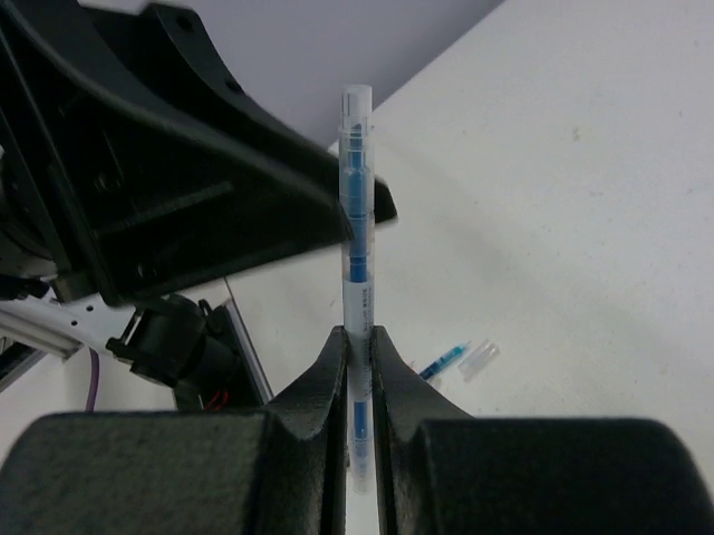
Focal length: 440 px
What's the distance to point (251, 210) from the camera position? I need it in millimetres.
About 122 mm.
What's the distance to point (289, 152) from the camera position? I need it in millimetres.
About 141 mm.
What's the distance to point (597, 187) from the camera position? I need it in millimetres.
About 453 mm.
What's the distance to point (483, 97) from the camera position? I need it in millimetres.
About 602 mm.
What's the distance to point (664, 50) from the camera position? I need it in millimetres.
About 504 mm.
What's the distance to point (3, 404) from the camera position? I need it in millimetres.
About 739 mm.
